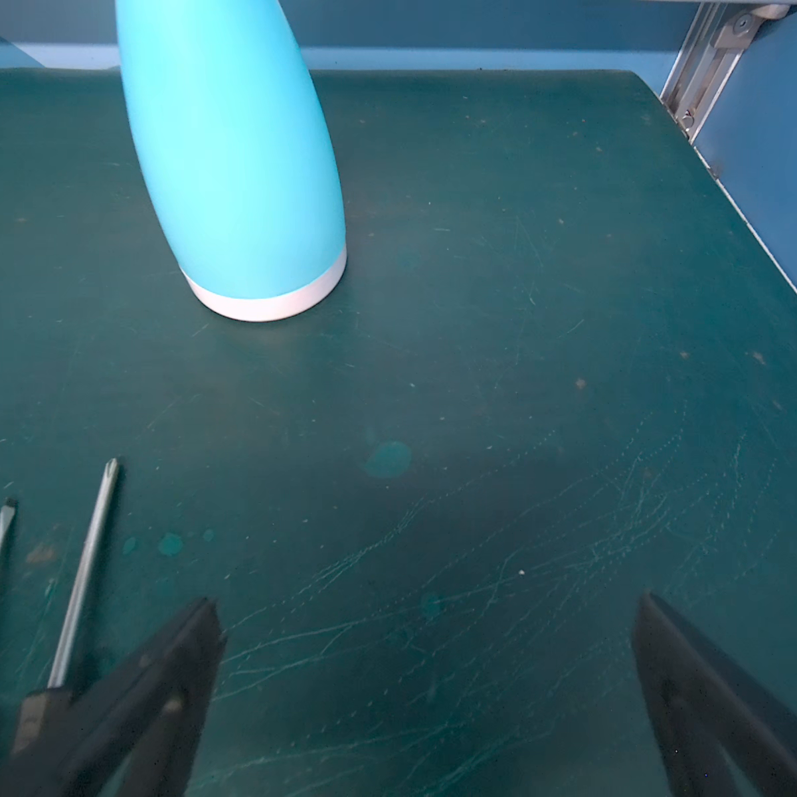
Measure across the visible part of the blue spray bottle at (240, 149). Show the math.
Real size ≈ 7.7 cm
Endpoints: (142, 172), (329, 130)
Size in pixels = sqrt((329 - 142)^2 + (172 - 130)^2) = 192 px
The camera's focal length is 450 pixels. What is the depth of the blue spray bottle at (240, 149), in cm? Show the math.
Distance from the camera = focal length * real size / size in pixels = 450 * 7.7 / 192 = 18.0 cm
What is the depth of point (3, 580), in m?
0.158
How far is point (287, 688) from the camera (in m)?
0.147
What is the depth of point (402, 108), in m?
0.343
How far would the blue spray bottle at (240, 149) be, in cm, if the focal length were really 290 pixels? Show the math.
Distance from the camera = focal length * real size / size in pixels = 290 * 7.7 / 192 = 11.6 cm
